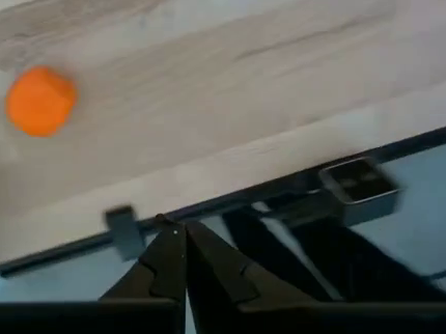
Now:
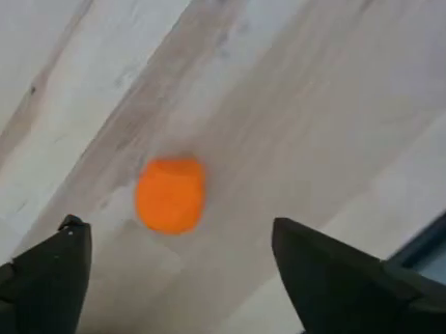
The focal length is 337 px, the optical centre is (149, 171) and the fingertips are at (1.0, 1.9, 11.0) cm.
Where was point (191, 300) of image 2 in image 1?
[9, 188]
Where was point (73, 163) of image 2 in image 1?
out of view
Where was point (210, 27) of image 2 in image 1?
out of view
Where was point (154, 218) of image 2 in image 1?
[18, 114]
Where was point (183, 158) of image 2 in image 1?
[65, 79]
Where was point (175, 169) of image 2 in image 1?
[56, 85]
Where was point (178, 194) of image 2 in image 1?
[49, 106]
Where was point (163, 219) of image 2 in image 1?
[25, 118]
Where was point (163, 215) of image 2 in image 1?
[27, 115]
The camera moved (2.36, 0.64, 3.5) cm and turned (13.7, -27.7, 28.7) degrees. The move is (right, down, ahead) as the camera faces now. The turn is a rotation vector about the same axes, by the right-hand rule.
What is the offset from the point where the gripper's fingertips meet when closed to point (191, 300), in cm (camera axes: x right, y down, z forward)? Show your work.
Match in image 1: (9, 188)
Lens distortion: small
Without the rotation = (9, 188) rotated by (-13.7, 27.7, -28.7) degrees = (216, 291)
Shift in x = 216 - 191 = 25 px
Pixels from centre = 216 - 149 = 67 px
Depth = (focal length * move right - pixels from centre * move ahead) / shift = (337 * 2.36 - 67 * 3.5) / 25 = (795.32 - 234.5) / 25 = 560.82 / 25 = 22.4 cm
Right of the camera = (x - centre x) * depth / focal length = (191 - 149) * 22.4 / 337 = 2.8 cm
Down from the camera = (y - centre y) * depth / focal length = (300 - 171) * 22.4 / 337 = 8.6 cm
From the fingertips = (right, down, depth) - fingertips = (2.8, 8.6, 22.4) - (1.0, 1.9, 11.0) = (1.8, 6.7, 11.4) cm
Between the fingers? no
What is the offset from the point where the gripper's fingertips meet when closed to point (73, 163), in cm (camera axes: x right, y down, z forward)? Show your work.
Match in image 1: out of view, so can't triangulate
Depth ~ 20.6 cm
Right of the camera = (x - centre x) * depth / focal length = (73 - 149) * 20.6 / 337 = -4.6 cm
Down from the camera = (y - centre y) * depth / focal length = (163 - 171) * 20.6 / 337 = -0.5 cm
From the fingertips = (right, down, depth) - fingertips = (-4.6, -0.5, 20.6) - (1.0, 1.9, 11.0) = (-5.6, -2.4, 9.6) cm
Between the fingers? no
